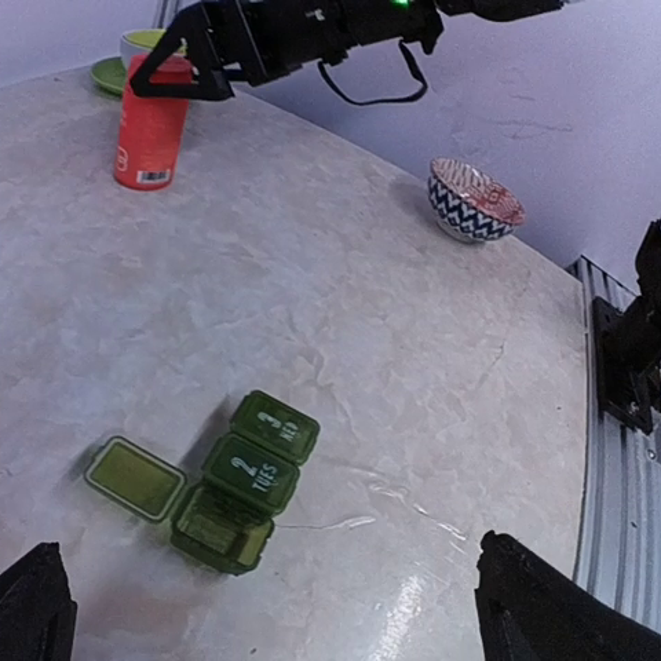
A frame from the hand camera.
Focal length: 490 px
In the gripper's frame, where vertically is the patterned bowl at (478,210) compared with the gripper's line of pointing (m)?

Jog 0.005 metres up.

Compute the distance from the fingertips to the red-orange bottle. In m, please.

About 0.340 metres from the red-orange bottle.

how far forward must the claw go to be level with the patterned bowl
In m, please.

Roughly 0.365 metres.

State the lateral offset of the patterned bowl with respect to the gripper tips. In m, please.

It comes to 0.200 metres to the right.

